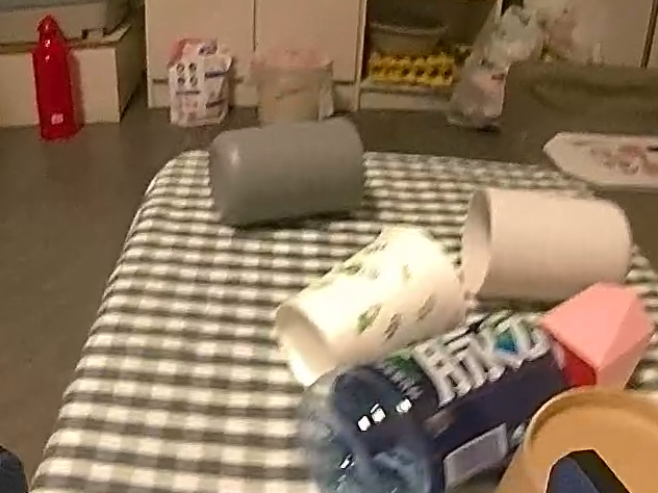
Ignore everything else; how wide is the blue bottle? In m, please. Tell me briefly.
Somewhere near 0.058 m.
